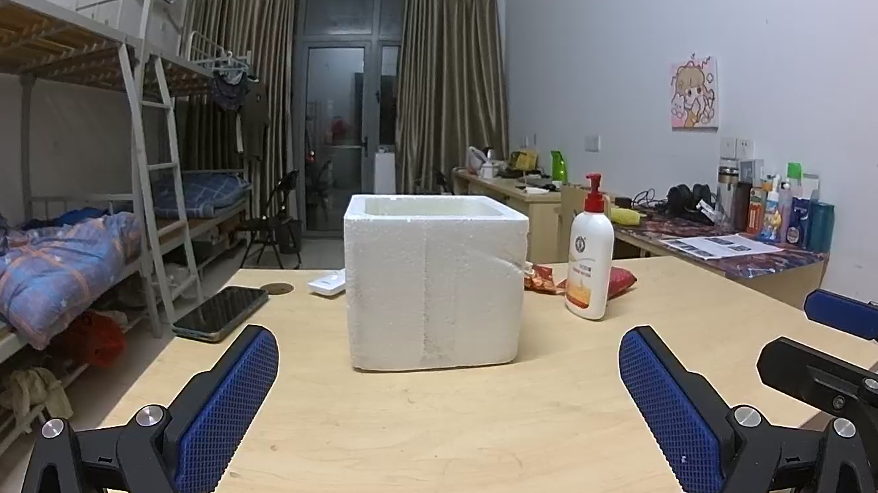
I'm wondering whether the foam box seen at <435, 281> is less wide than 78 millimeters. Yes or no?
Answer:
No
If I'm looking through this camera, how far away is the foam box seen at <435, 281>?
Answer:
~38.5 centimeters
